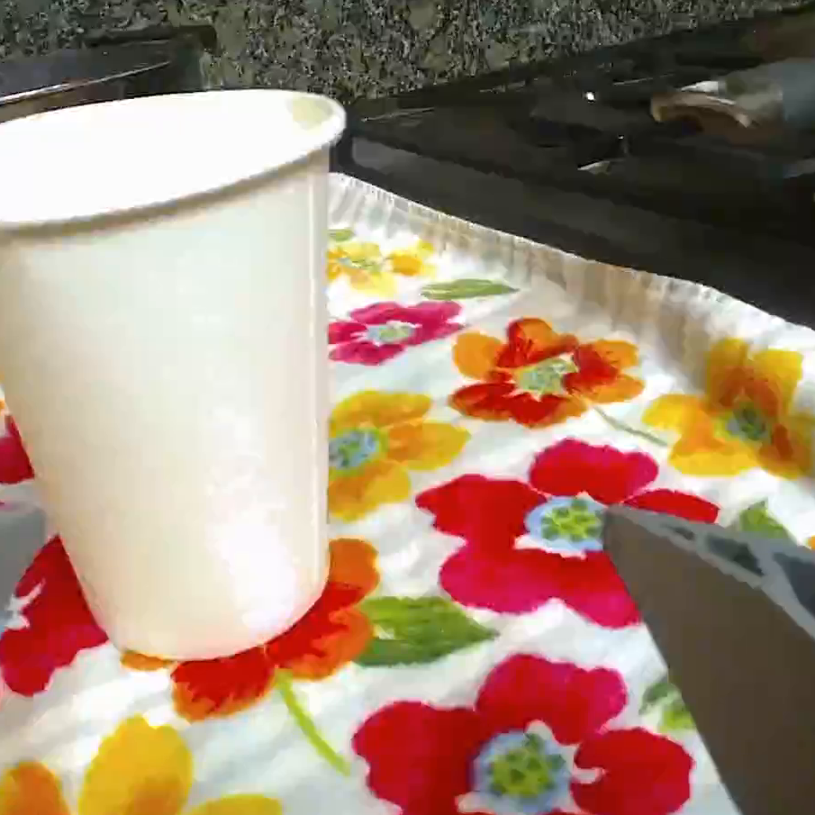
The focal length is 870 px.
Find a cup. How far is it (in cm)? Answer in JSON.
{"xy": [141, 245], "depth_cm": 13.7}
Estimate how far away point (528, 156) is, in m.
0.47
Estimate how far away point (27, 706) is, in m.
0.17
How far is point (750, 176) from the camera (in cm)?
37.5
